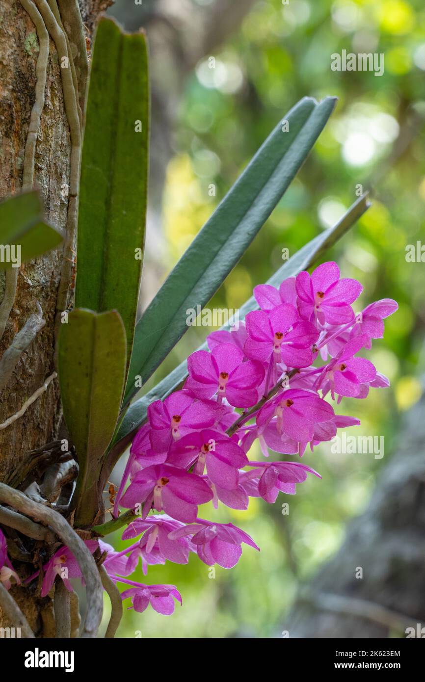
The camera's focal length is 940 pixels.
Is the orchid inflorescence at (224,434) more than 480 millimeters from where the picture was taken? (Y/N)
N
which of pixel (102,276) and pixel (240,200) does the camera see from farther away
pixel (240,200)
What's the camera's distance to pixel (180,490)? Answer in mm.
319 millimeters
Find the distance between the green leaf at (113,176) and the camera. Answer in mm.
323 millimeters
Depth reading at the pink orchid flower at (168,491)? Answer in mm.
320 millimeters
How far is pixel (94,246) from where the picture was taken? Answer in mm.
336 millimeters
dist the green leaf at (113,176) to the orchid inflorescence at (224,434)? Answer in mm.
97 millimeters
